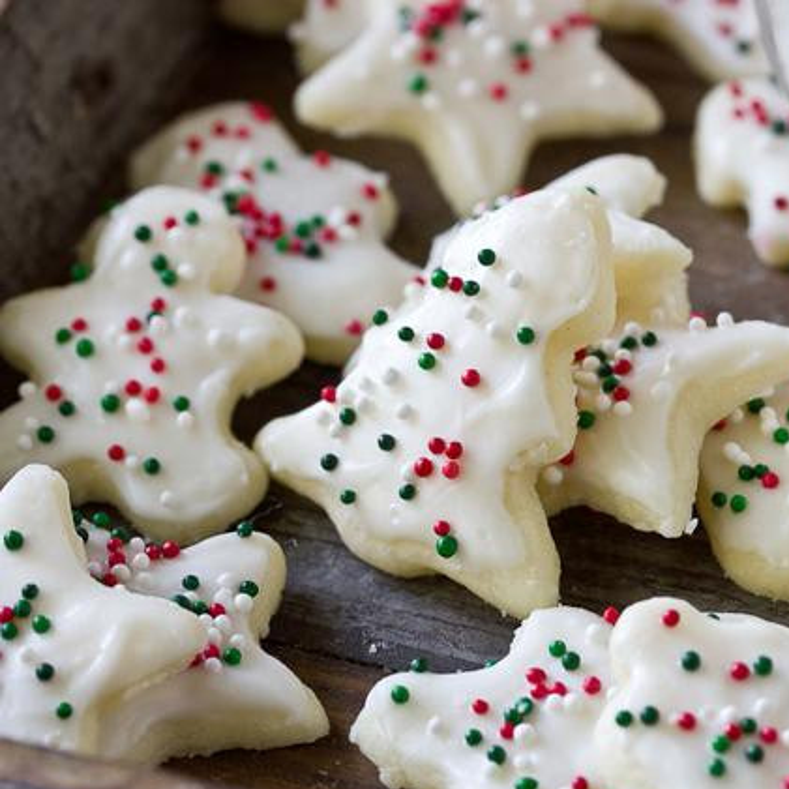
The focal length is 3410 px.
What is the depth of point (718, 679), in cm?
38.6
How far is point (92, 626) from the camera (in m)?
0.389
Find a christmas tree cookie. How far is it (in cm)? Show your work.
Location: (463, 405)
Edges: (381, 566), (568, 192)
Apparent size = √((568 - 381)² + (566 - 192)²) = 418 px
True size ≈ 5.0 cm
Depth = focal length × true size / apparent size = 3410 × 5.0 / 418 = 40.8 cm
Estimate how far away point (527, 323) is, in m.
0.404
